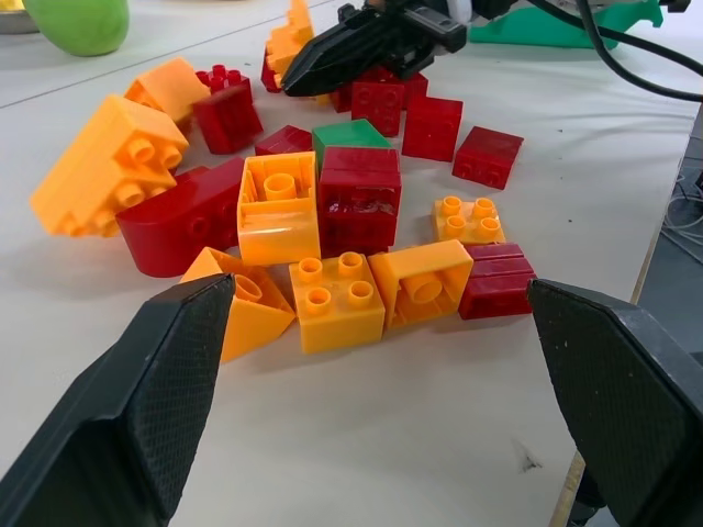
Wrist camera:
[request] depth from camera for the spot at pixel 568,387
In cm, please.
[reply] 8.5
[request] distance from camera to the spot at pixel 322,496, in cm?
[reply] 12.6
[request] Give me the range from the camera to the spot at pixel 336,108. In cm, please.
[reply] 30.5
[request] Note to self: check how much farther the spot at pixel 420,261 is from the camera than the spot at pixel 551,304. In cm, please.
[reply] 6.6
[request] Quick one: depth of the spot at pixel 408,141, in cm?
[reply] 26.4
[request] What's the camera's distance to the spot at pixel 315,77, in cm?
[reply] 26.4
